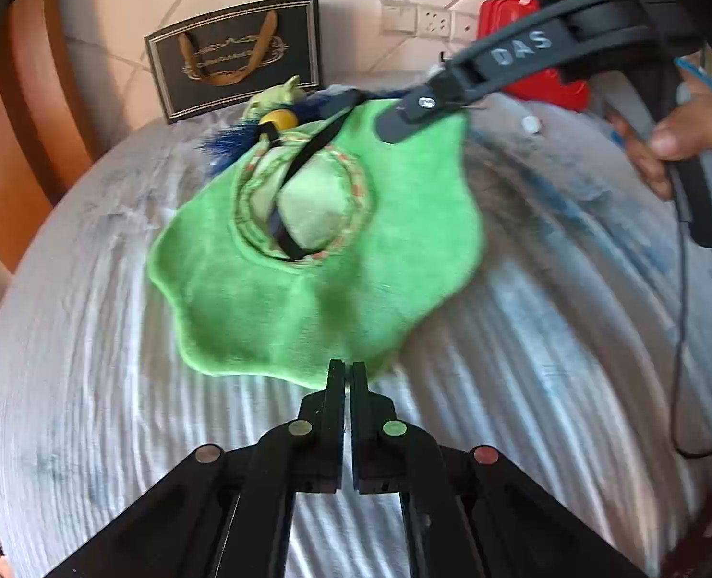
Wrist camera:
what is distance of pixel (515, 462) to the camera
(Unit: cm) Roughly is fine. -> 10 cm, roughly.
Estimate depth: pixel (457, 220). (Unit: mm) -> Around 136 mm.
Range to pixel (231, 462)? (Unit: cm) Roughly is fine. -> I'd say 6 cm.
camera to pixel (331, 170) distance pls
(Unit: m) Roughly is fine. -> Maybe 0.16 m.
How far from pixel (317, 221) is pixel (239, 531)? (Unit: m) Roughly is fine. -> 0.15 m
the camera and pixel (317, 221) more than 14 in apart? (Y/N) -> N.
